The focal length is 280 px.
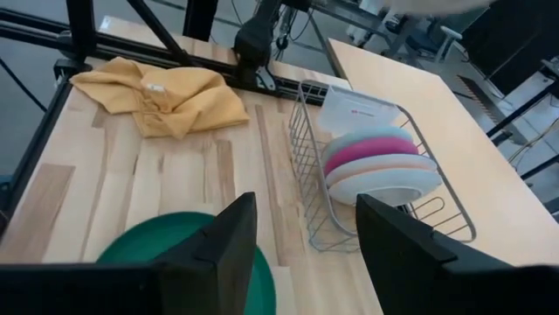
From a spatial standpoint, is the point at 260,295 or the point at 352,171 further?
the point at 352,171

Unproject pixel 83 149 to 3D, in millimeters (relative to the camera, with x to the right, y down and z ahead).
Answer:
(-354, -16, 492)

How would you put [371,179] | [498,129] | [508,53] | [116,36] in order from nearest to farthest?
[371,179] → [116,36] → [498,129] → [508,53]

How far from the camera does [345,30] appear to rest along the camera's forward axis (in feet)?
11.088

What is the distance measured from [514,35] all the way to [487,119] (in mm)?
1228

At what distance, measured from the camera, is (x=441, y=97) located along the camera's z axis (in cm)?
135.6

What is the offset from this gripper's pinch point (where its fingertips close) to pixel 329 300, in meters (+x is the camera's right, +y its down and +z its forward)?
(0.066, 0.228, 0.381)

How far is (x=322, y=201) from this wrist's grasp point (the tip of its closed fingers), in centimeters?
53.0

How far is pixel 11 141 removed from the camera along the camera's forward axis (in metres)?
1.170

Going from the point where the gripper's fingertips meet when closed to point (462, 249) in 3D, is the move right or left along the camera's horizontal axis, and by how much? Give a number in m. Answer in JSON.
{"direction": "right", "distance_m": 0.031}

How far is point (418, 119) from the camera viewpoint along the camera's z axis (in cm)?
109.9

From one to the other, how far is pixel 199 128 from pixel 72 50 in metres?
0.333

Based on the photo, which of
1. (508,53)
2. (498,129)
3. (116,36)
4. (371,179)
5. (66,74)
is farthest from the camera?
(508,53)

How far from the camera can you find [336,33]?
3194mm

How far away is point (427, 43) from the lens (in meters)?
3.181

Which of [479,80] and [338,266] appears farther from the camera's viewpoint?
[479,80]

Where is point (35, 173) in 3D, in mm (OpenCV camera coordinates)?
(-389, 24, 436)

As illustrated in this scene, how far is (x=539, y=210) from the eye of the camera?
1.024m

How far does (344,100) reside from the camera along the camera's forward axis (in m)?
0.664

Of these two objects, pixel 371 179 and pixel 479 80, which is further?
pixel 479 80

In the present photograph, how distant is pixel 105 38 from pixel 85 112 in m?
0.234

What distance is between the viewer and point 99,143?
0.510 metres

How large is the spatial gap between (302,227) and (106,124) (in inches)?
16.95

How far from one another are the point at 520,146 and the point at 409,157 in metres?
3.629

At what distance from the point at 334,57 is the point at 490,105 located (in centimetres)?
331.1

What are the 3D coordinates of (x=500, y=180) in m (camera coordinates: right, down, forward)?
(0.802, 0.084, 1.049)

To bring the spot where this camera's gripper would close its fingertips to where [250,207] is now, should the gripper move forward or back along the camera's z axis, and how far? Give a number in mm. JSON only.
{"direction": "back", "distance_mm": 19}
